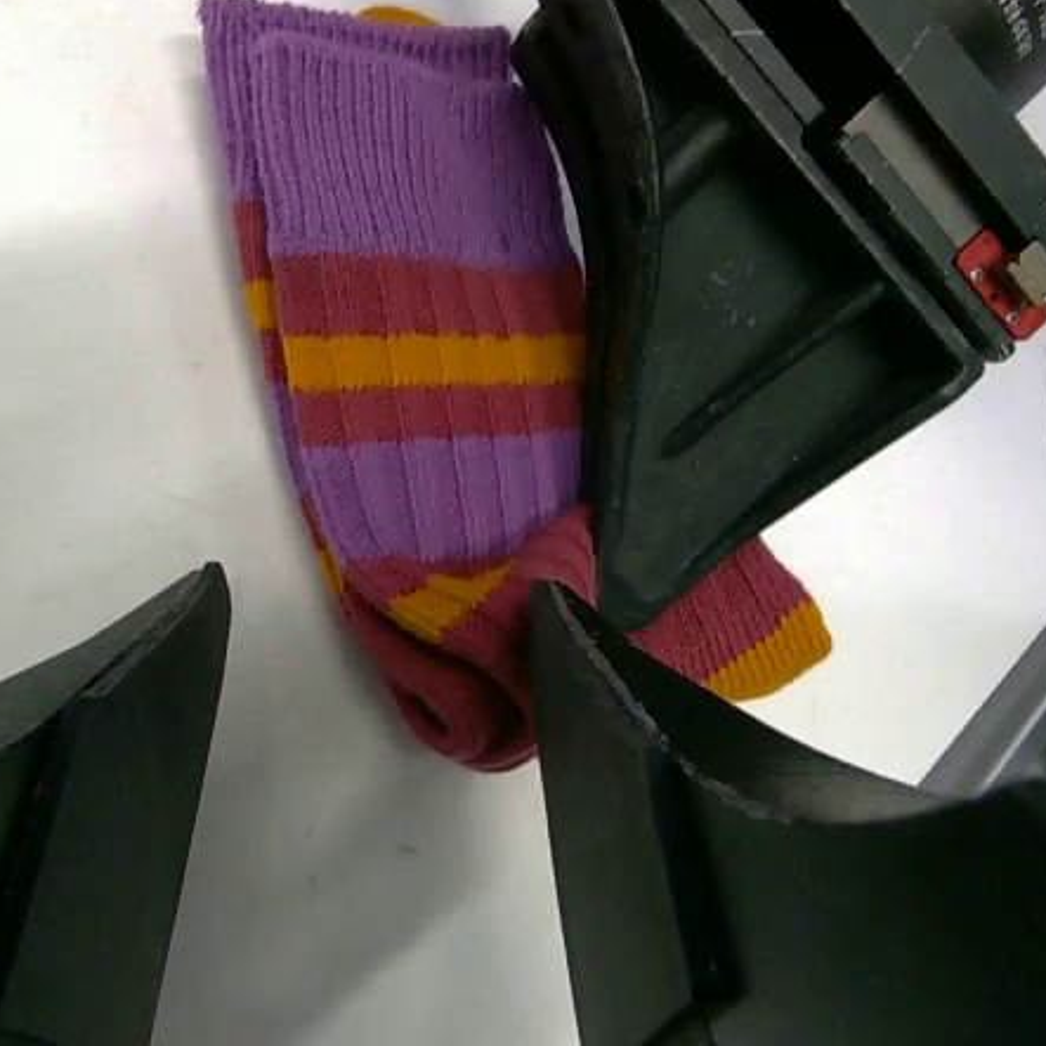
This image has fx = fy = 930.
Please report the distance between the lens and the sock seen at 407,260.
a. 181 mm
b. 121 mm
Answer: a. 181 mm
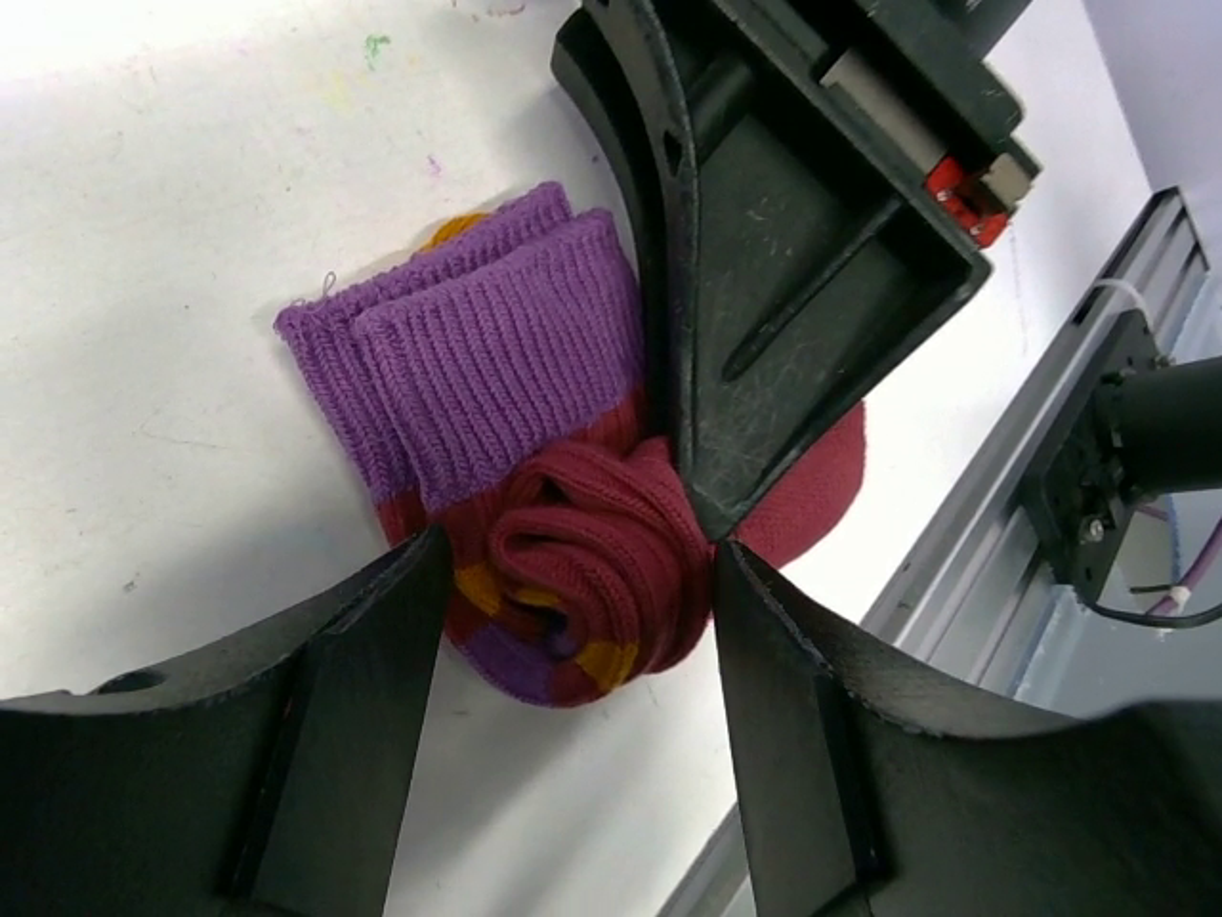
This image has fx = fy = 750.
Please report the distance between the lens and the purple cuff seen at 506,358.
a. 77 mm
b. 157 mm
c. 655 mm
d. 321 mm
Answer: b. 157 mm
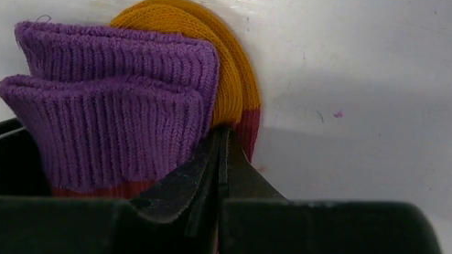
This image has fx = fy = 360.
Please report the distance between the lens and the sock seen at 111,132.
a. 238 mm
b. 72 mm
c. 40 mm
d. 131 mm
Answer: d. 131 mm
